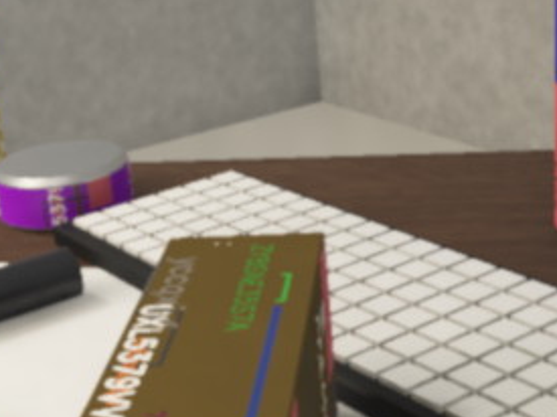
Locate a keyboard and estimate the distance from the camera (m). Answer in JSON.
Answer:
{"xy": [398, 324], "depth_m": 0.523}

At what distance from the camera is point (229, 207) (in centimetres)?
68.1

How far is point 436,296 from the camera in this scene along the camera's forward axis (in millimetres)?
544

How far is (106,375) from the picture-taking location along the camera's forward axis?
358 millimetres

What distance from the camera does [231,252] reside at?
443 millimetres

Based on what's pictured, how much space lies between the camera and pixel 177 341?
14.81 inches
